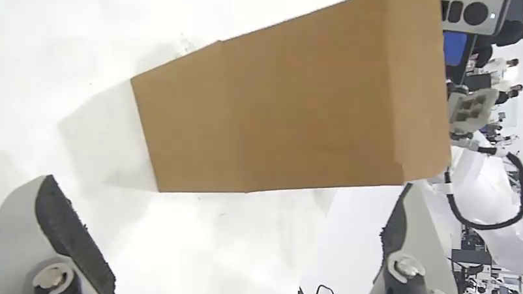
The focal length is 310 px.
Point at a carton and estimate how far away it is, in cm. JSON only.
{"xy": [297, 106], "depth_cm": 14.1}
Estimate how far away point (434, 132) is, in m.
0.128
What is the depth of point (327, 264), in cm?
218.6
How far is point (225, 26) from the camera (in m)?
0.283
